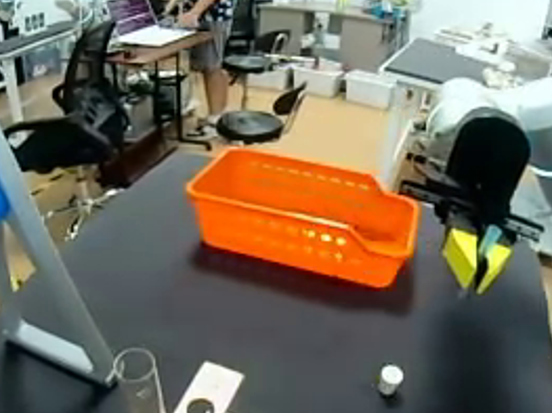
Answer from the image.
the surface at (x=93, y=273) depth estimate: 554 mm.
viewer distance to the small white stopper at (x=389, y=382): 401 mm.
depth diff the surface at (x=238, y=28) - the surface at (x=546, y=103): 3669 mm.
